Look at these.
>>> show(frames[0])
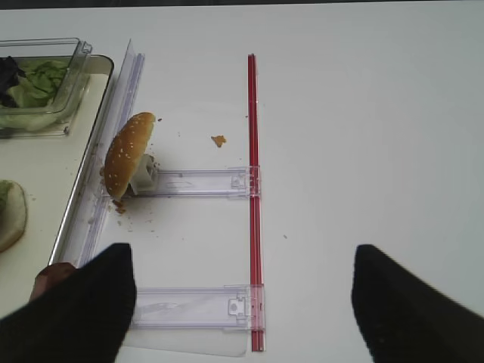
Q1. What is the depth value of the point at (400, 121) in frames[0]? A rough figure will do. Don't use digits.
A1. Forty-six centimetres.

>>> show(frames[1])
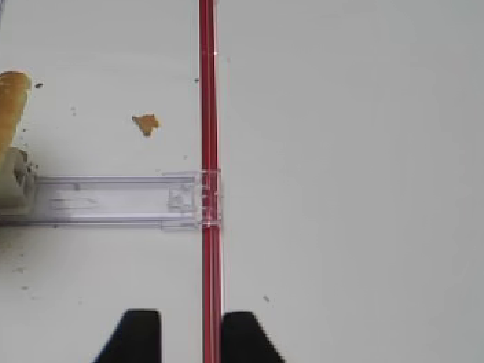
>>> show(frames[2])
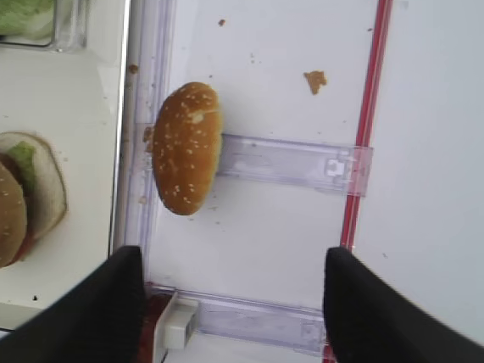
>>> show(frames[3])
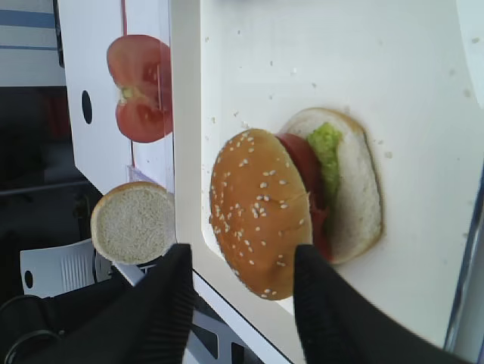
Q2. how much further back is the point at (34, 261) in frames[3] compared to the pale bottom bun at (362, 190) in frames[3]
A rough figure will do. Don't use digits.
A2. One hundred sixty-four centimetres.

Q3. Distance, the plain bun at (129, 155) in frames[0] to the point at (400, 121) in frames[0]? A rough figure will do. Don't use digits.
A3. Thirty-two centimetres.

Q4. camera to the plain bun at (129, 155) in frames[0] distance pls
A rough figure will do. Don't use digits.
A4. Thirty-three centimetres.

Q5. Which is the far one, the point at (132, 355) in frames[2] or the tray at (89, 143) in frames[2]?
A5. The tray at (89, 143) in frames[2].

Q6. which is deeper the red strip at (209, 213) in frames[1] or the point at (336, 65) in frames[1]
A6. The point at (336, 65) in frames[1].

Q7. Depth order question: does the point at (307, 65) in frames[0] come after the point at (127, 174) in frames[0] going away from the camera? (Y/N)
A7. Y.

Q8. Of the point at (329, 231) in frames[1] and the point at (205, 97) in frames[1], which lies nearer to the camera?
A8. The point at (329, 231) in frames[1].

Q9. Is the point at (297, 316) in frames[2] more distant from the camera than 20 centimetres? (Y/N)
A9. Y.

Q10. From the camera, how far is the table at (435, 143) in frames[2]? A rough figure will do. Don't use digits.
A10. Thirty-one centimetres.

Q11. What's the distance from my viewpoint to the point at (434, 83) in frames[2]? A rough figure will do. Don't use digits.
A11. Thirty centimetres.

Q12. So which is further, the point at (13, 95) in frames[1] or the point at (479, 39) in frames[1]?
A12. The point at (479, 39) in frames[1].

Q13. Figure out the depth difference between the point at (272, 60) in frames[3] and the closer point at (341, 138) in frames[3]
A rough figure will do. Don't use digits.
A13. Six centimetres.

